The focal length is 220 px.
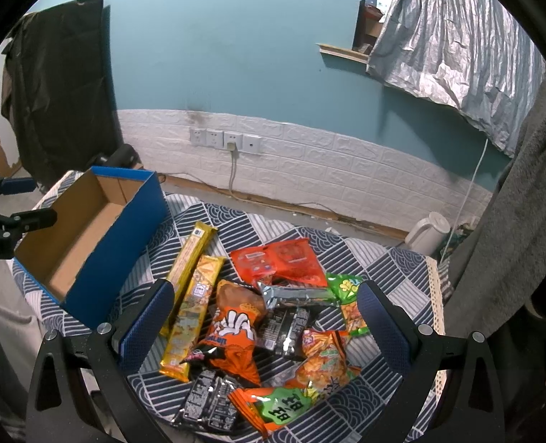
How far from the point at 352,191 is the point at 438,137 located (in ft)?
1.480

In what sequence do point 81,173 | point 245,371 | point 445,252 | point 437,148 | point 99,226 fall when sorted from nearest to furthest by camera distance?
point 245,371 → point 99,226 → point 81,173 → point 437,148 → point 445,252

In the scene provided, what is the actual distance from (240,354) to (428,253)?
3.016ft

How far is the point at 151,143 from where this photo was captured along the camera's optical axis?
0.992 metres

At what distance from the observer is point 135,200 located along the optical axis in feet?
1.118

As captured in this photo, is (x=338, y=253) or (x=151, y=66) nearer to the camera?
(x=338, y=253)

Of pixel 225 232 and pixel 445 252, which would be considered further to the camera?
pixel 445 252

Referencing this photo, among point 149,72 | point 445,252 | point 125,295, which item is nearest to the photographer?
point 125,295

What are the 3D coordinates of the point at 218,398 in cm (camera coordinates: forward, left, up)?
(20.3, 6.6, -22.1)

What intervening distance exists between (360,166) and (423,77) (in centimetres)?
44.9

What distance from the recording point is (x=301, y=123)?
2.529 ft

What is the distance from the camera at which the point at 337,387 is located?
20.3 cm

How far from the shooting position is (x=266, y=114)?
781 mm

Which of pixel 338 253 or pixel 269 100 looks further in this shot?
pixel 269 100

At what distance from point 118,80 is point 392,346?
1.327 meters

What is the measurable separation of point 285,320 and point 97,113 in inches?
48.54

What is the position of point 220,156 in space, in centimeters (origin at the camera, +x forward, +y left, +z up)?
(96.2, 24.0, 29.7)

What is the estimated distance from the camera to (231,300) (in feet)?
0.954

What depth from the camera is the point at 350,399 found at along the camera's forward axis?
0.784ft

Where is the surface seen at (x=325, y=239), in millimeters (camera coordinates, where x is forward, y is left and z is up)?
(441, -107, -37)

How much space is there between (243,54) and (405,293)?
34.25 inches

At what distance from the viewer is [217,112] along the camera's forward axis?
0.816 metres

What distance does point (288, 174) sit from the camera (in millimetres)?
943
